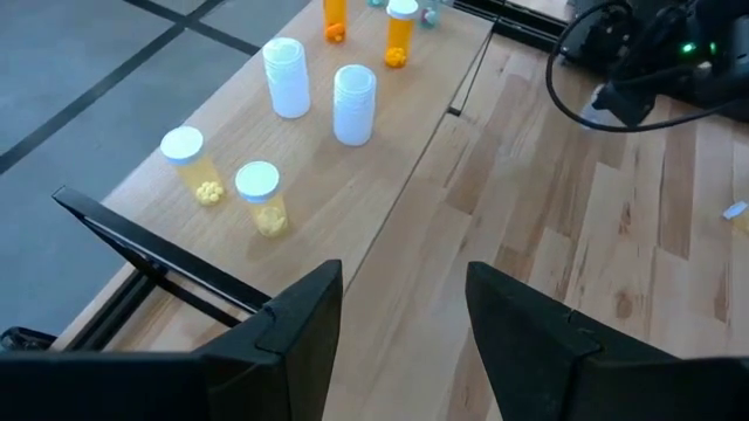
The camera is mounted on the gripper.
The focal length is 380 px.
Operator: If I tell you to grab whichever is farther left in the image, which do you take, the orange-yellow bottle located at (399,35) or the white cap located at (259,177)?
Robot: the white cap
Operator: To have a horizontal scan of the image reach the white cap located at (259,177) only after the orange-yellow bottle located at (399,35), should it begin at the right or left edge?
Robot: right
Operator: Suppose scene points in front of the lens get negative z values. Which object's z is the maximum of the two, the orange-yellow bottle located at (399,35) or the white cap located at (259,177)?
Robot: the white cap
